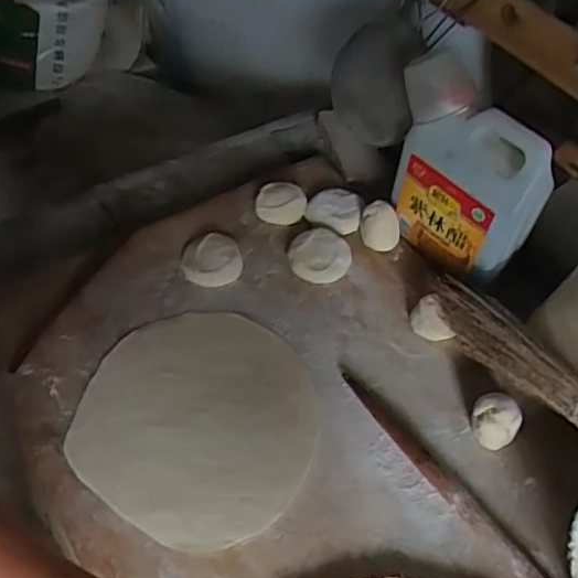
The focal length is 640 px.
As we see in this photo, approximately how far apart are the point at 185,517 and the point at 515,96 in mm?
547

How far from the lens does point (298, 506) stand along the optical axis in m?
0.594

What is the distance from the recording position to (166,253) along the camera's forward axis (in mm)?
764

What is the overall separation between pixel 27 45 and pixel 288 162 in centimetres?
70.5

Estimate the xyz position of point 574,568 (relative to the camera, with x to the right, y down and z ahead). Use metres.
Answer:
(0.225, 0.220, 0.514)

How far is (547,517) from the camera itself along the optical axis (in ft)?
1.984

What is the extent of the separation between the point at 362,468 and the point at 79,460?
0.266m

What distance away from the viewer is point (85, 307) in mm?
704

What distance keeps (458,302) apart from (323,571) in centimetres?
29.2

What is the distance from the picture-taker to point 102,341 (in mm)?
687

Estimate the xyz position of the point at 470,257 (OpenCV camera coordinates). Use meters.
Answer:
(0.201, -0.035, 0.715)

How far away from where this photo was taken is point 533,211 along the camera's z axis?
2.220 feet

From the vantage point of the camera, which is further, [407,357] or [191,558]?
[407,357]

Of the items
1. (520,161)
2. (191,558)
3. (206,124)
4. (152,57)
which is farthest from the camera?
(152,57)

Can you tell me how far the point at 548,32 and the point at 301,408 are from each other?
17.15 inches

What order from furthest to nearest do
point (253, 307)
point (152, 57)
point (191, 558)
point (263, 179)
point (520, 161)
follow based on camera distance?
point (152, 57)
point (263, 179)
point (253, 307)
point (520, 161)
point (191, 558)

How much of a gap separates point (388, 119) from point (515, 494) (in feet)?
1.367

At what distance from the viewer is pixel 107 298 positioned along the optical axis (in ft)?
2.343

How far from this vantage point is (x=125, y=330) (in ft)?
2.296

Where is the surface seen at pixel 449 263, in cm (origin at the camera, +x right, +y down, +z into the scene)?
(18.4, -3.0, 74.1)

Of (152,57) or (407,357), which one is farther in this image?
(152,57)

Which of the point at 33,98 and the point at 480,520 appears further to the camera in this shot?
the point at 33,98

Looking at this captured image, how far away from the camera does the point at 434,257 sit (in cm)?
74.7
